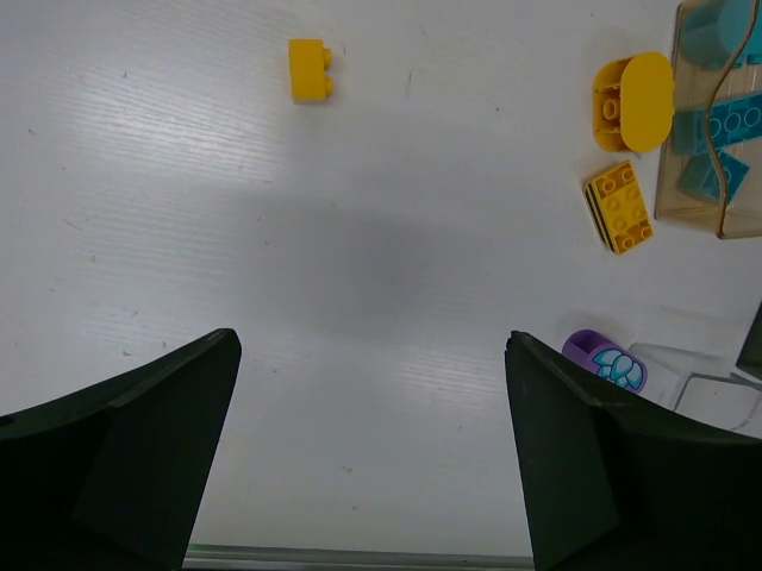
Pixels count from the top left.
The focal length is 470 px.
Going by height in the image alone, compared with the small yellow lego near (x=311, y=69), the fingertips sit lower.
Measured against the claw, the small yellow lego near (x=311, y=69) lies left.
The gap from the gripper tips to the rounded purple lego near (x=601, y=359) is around 10.9in.
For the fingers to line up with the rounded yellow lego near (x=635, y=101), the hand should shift 6.8in right.
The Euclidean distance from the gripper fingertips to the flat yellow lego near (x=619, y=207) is 10.6in.
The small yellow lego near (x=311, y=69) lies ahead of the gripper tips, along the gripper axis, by 7.2in.
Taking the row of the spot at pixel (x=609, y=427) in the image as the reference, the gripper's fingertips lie above it.
